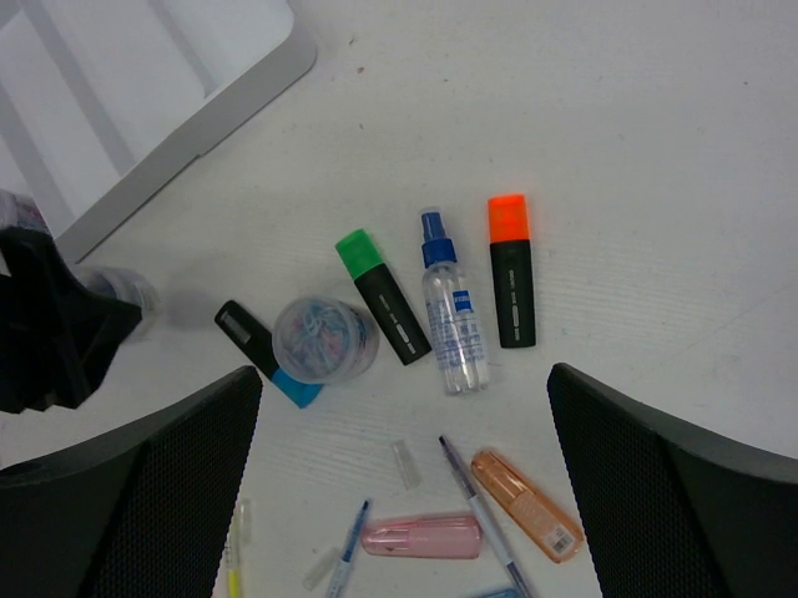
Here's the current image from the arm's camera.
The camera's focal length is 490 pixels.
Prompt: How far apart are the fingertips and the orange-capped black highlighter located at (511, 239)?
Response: 20.7 cm.

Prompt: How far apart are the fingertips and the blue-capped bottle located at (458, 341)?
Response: 17.8 cm.

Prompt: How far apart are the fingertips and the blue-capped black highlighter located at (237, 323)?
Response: 26.8 cm.

